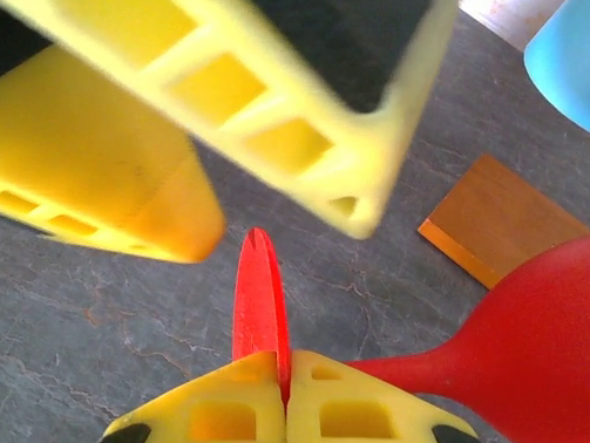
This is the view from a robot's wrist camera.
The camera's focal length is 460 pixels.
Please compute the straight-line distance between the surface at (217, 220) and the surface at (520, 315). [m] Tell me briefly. 0.082 m or so.
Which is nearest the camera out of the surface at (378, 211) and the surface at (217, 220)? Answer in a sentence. The nearer one is the surface at (378, 211).
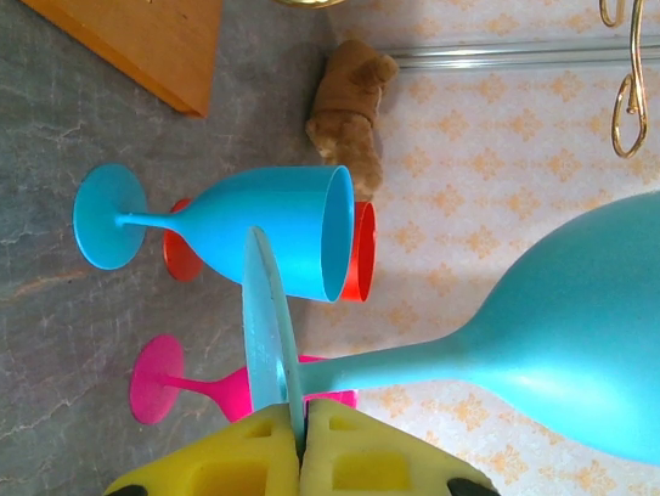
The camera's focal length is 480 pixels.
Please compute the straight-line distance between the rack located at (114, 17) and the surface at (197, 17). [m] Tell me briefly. 0.104 m or so.
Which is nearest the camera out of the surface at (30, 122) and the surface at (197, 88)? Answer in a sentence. The nearer one is the surface at (30, 122).
